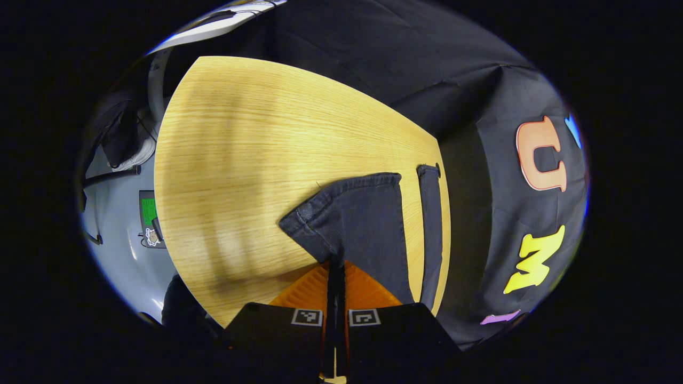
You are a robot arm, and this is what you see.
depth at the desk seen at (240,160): 10.3 centimeters.
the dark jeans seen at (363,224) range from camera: 17.4 centimeters.
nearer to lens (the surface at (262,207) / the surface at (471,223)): The surface at (262,207).
